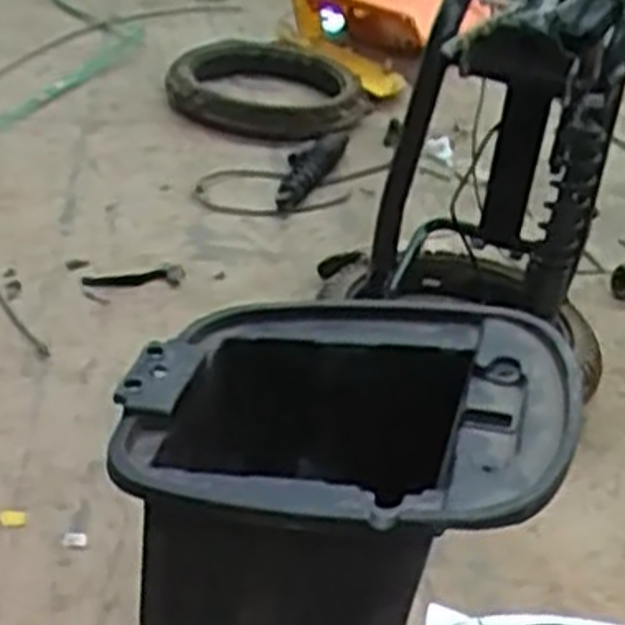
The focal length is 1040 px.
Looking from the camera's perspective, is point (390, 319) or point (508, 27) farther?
point (508, 27)

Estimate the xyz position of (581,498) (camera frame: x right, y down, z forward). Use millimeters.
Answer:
(295, 204, 1127)

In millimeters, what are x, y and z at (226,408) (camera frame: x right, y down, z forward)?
(-64, 72, 774)

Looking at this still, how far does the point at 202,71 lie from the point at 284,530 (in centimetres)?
119.3

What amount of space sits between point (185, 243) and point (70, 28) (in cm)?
53.9

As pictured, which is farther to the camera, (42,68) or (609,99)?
(42,68)

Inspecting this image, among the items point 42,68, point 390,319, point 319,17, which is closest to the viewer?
point 390,319

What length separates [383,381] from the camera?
0.784m

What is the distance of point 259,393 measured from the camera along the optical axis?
77.9cm

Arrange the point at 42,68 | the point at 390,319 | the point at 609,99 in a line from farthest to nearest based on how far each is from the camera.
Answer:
the point at 42,68 > the point at 609,99 > the point at 390,319

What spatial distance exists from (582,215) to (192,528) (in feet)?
2.086

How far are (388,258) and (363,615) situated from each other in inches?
24.22

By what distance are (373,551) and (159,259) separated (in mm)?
777

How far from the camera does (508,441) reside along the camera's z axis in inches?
26.28

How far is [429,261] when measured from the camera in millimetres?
1378

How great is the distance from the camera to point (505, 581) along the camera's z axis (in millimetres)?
1017

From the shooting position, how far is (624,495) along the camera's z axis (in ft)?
3.739

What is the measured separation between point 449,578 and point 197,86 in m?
0.959

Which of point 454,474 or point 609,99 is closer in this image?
point 454,474

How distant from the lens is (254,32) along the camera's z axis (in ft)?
6.930

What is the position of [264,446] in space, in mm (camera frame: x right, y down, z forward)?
(-37, 103, 797)

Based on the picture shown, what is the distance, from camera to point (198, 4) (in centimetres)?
200.2

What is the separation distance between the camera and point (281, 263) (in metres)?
1.383
